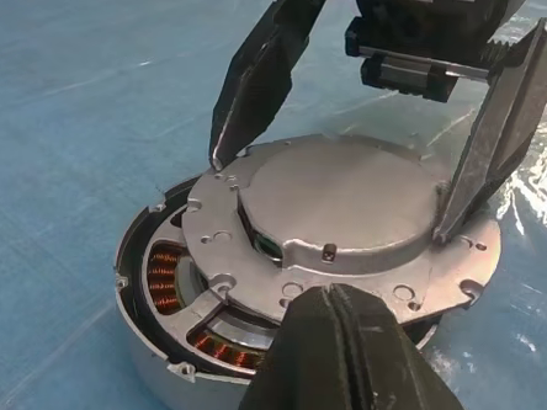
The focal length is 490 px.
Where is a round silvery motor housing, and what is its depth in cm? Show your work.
Position in the image: (304, 213)
Edges: (132, 338), (438, 200)
Span in pixels = √((438 - 132)² + (338 - 200)²) = 336 px
Actual span ≈ 8.9 cm
Depth = focal length · actual span / span in pixels = 490 · 8.9 / 336 = 13.0 cm
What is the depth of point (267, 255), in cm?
12.6
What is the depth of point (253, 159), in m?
0.160
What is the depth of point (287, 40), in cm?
16.5
